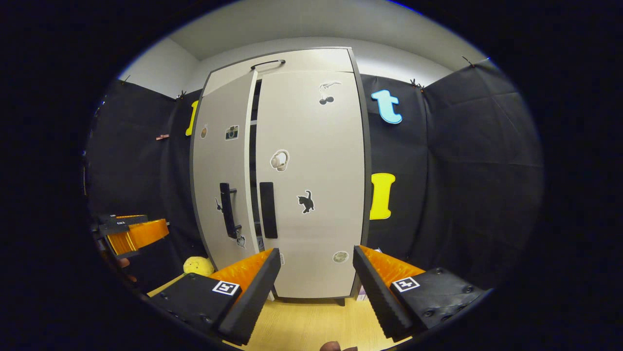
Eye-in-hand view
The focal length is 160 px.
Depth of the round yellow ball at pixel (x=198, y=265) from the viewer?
About 0.51 meters.
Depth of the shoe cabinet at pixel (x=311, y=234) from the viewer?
About 0.36 meters.
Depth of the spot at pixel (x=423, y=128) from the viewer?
About 0.80 meters.
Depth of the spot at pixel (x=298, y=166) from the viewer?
About 0.34 meters.
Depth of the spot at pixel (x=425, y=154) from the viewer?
About 0.81 meters.
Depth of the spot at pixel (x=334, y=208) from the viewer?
About 0.35 meters.
